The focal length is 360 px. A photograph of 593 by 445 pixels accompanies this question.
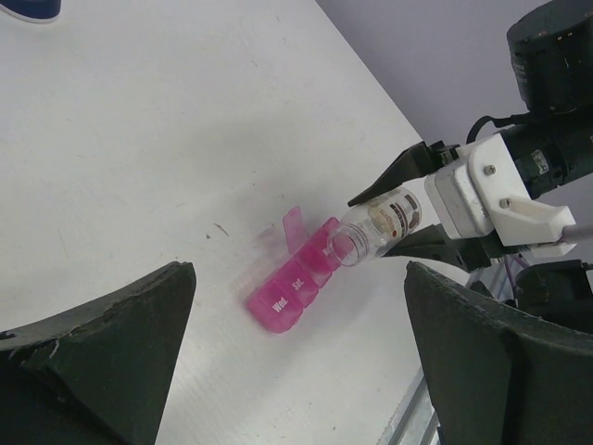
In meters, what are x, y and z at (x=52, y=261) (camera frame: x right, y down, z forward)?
(-0.161, 0.023, 0.237)

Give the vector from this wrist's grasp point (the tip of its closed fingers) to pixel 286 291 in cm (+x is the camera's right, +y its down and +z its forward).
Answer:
(-0.9, 3.7, 15.5)

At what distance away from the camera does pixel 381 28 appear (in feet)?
2.22

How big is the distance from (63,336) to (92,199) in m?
0.23

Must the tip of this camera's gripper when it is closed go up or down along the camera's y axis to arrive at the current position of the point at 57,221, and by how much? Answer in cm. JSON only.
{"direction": "up", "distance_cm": 2.2}

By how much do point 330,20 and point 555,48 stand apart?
57.3 centimetres

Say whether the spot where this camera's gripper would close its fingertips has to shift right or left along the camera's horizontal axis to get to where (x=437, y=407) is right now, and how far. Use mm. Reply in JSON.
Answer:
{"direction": "right", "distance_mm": 44}

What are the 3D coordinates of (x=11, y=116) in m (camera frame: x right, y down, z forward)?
(-0.211, -0.081, 0.265)

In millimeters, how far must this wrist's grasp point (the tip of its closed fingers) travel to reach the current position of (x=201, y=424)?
161

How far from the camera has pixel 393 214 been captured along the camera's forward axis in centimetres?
32.1

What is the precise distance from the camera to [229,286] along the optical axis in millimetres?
302

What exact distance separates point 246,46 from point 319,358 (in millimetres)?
401

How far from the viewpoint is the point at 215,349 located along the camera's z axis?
0.27 meters

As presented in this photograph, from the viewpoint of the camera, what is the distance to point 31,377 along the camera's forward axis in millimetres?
61

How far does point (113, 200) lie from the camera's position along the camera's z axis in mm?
280

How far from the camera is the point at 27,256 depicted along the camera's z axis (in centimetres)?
23.0

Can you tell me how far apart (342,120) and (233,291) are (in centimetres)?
33.4

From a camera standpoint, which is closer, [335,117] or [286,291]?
[286,291]

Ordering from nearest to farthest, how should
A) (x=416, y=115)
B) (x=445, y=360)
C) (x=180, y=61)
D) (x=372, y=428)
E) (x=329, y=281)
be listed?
(x=445, y=360) < (x=372, y=428) < (x=329, y=281) < (x=180, y=61) < (x=416, y=115)

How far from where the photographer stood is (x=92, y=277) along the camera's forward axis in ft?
0.81

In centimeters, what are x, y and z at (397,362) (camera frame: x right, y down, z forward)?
(10.2, 14.0, 37.0)

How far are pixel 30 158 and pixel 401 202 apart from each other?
0.30 metres

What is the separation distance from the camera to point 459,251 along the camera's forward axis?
25.7 cm

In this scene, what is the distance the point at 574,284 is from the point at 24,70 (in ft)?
1.76

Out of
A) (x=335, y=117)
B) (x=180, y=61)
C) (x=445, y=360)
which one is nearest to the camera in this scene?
(x=445, y=360)

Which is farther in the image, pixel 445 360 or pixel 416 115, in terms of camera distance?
pixel 416 115
